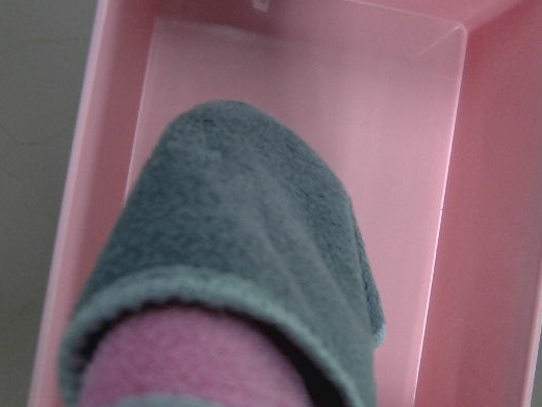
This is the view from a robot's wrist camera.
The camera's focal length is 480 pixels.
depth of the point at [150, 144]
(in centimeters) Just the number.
32.2
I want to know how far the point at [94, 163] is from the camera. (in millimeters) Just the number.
247
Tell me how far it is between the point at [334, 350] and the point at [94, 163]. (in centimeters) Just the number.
18.2
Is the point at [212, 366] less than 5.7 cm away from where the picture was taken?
Nope
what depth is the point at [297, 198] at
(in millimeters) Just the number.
145
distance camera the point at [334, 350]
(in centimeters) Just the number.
10.8
